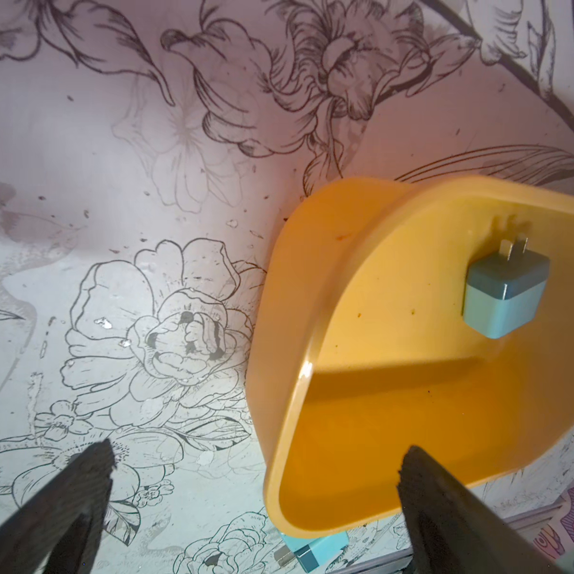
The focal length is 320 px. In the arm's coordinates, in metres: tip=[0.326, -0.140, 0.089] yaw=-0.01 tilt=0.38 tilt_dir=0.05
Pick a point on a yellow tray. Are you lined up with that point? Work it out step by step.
Yellow tray: at (373, 375)
Spot straight below the gripper: (199, 322)
Offset right in the picture ≈ 0.117 m
Offset up in the picture ≈ -0.067 m
Picture right, in the arm's axes = (cos(yaw), sin(yaw)) = (cos(-0.01), sin(-0.01)) = (1.000, -0.010)
Picture up, in the arm's axes = (-sin(yaw), cos(yaw)) = (0.010, 1.000)
Move = offset right × picture right + offset up × picture up = 0.117 × (1.000, -0.010) + (-0.067) × (0.010, 1.000) = (0.116, -0.068) m
New position = tip + move = (0.326, -0.140) + (0.116, -0.068) = (0.442, -0.208) m
Length of the move = √(0.116² + (-0.068)²) = 0.134 m
Lined up (within 0.02 m)? 0.134 ≥ 0.02, so no
